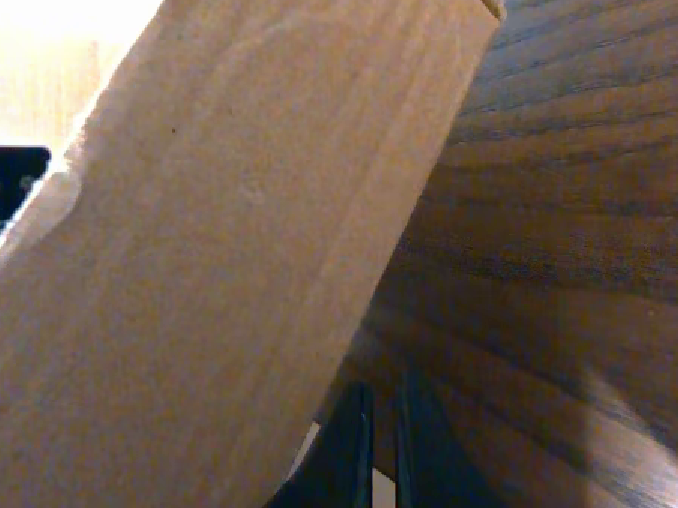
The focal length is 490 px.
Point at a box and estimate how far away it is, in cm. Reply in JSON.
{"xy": [201, 378], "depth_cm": 6.6}
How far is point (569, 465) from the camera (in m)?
0.100
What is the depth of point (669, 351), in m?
0.082
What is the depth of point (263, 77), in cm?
6.3
